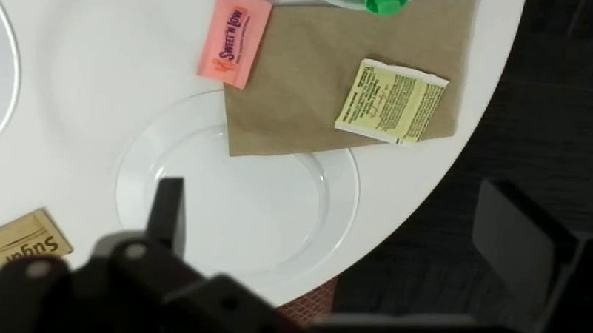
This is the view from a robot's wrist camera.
Would the yellow packet at (395, 95) make it through a 10 cm-wide passage? Yes or no? Yes
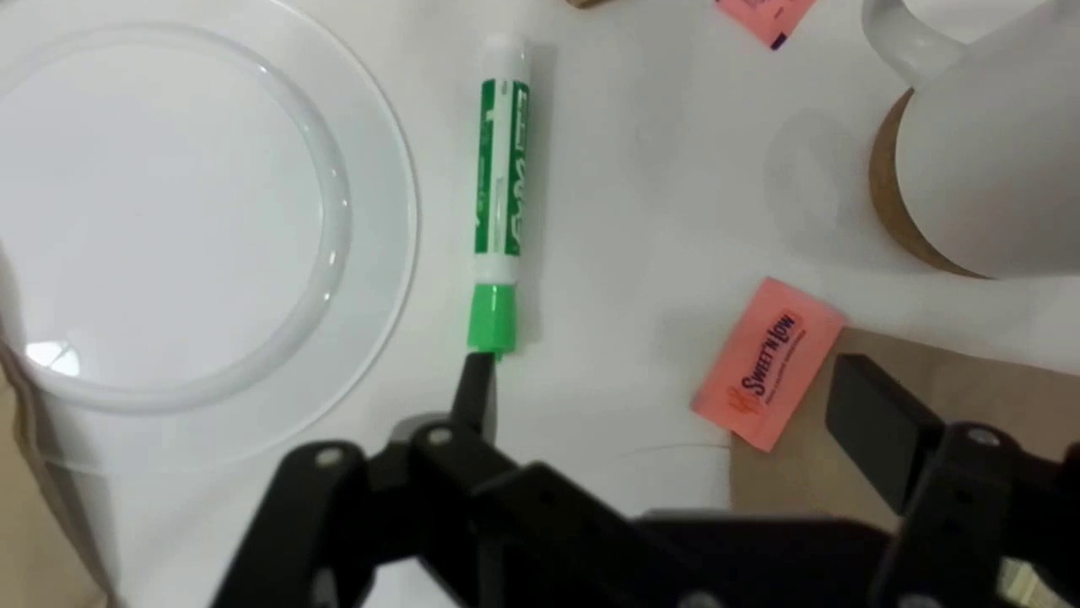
Would the pink packet at (781, 339) make it through a 4.7 cm-wide passage? Yes or no? Yes
